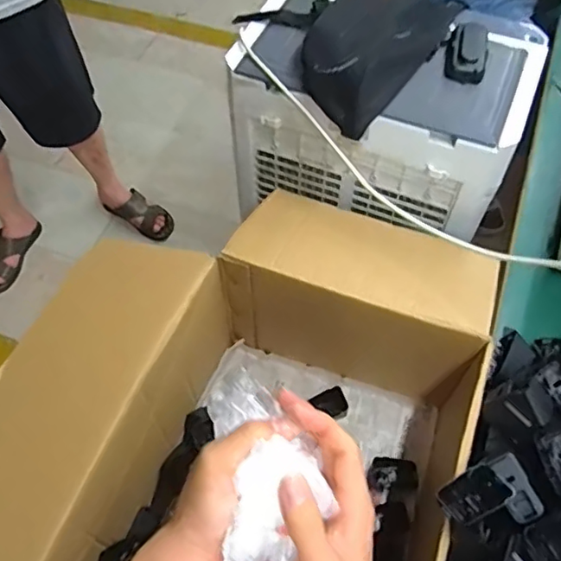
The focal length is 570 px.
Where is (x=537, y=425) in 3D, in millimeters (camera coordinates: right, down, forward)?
(280, 158, 621)

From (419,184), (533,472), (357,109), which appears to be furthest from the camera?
(419,184)

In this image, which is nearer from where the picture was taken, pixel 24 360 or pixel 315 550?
pixel 315 550

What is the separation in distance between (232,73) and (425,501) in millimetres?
720

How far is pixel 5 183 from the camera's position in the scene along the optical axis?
170.2 centimetres

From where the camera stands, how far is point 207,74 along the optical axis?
8.700ft

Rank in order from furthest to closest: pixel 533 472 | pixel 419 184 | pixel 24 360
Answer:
pixel 419 184, pixel 24 360, pixel 533 472

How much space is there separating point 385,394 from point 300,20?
0.635 meters

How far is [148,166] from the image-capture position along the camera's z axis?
7.072ft

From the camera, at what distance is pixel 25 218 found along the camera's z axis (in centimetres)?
185.8

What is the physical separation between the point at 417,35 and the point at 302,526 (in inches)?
28.96

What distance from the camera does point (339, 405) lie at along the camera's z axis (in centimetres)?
93.4

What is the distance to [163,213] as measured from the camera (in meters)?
1.998

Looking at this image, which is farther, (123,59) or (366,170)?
(123,59)

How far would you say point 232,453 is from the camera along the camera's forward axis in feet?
1.200

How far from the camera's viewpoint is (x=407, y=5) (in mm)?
857

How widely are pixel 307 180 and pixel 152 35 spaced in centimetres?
194.8

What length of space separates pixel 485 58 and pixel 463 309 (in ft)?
1.231

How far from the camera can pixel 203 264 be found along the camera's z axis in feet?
2.549

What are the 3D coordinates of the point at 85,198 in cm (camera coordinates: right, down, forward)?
(-68.1, -28.6, 198.1)

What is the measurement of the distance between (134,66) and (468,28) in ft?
6.454

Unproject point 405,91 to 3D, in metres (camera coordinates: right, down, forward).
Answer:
(0.179, -0.271, 0.822)

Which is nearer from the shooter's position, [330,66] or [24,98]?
[330,66]
